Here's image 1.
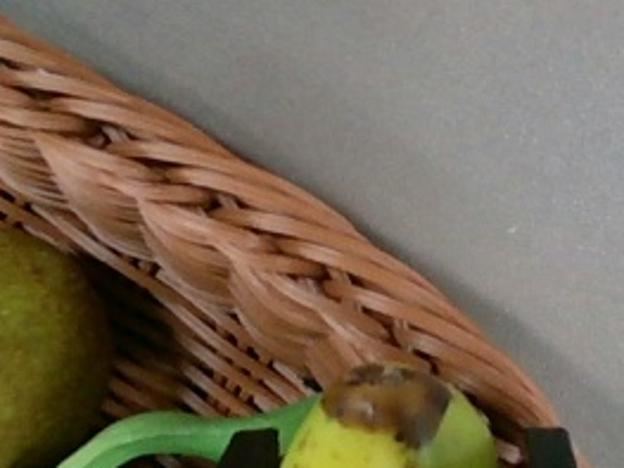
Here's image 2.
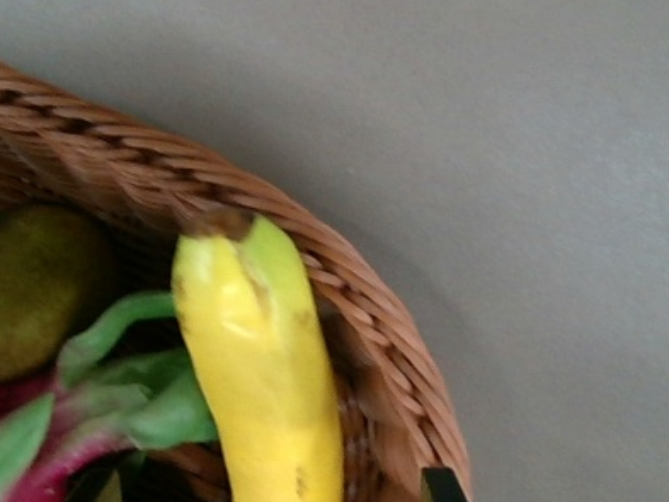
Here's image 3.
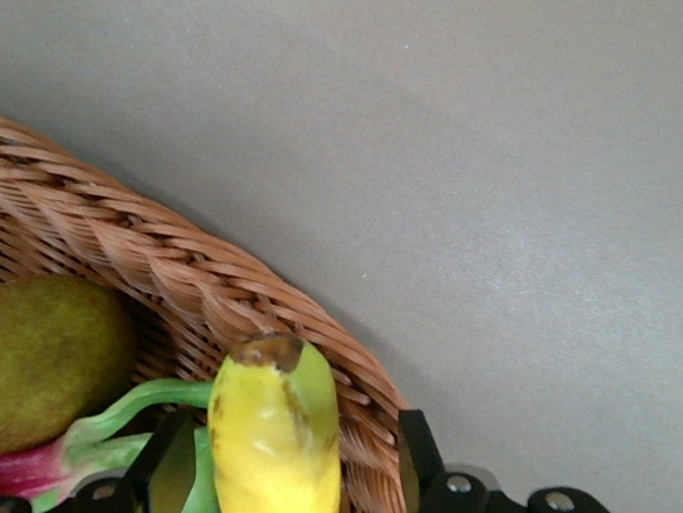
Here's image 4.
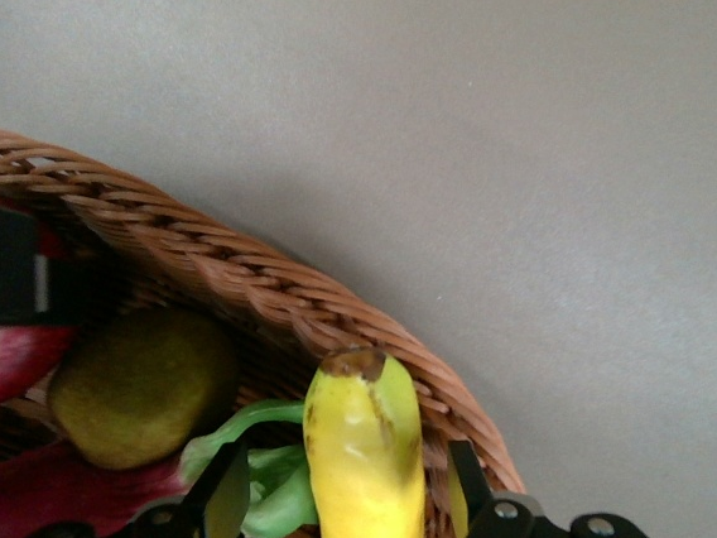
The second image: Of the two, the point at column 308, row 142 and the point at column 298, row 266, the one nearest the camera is the point at column 298, row 266.
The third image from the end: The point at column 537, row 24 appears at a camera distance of 23.6 cm.
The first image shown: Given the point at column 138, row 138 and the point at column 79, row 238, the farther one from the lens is the point at column 79, row 238.
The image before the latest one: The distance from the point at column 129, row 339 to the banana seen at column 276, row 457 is 8.9 cm.
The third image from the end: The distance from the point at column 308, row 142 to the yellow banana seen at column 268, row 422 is 11.2 cm.
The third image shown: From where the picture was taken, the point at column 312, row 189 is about 22.0 cm away.
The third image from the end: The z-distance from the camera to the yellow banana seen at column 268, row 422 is 18.6 cm.
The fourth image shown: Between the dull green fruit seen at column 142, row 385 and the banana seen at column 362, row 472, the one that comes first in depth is the banana.
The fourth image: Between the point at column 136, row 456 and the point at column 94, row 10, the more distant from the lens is the point at column 94, row 10.
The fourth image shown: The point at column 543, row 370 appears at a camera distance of 21.9 cm.
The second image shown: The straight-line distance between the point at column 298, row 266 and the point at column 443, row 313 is 9.7 cm.
